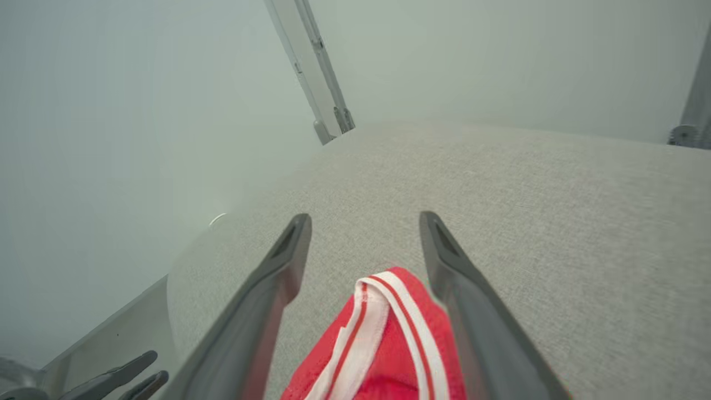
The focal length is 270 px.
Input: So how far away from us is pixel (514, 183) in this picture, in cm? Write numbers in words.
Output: Twenty-nine centimetres.
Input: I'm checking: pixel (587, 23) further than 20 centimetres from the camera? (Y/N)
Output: Y.
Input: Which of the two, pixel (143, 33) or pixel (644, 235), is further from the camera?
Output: Pixel (143, 33).
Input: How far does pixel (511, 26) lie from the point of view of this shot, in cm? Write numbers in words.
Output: Fifty-five centimetres.
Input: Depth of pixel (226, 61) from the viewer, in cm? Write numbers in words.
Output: Seventy centimetres.
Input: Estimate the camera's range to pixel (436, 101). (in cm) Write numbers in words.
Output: Eighty centimetres.
